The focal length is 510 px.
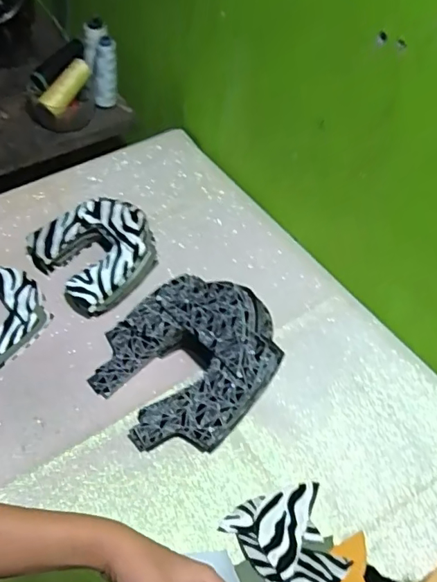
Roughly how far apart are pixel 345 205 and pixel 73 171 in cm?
42.4

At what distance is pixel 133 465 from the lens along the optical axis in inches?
22.29

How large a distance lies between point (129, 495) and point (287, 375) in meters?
0.26

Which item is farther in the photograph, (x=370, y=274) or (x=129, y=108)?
(x=129, y=108)

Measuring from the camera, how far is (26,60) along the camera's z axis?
99.3 centimetres

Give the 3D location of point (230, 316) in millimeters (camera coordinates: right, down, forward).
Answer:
(9, 34, 616)

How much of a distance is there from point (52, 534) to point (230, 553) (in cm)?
24.3

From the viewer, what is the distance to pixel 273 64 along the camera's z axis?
85.3cm

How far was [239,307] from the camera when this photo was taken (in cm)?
61.6

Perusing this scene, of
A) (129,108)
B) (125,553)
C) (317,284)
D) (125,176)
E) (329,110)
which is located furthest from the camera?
(129,108)

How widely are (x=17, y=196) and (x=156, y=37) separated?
1.133 ft

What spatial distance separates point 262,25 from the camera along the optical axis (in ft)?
2.72

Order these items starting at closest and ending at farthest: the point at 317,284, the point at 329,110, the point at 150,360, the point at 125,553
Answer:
the point at 125,553
the point at 150,360
the point at 329,110
the point at 317,284

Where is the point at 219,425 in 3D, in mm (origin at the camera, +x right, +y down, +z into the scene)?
(-2, 157, 583)

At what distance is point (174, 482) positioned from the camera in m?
0.56

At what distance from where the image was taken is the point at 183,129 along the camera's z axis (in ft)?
3.21

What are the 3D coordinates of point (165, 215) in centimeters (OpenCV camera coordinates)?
(-9.3, -11.7, 84.8)

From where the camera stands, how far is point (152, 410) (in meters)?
0.60

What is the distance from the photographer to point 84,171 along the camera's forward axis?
2.788 feet

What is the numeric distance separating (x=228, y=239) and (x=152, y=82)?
1.134 feet

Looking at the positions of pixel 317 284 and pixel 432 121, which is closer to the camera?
pixel 432 121

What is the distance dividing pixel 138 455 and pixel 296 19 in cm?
63.9

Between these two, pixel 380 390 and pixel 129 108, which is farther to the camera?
pixel 129 108
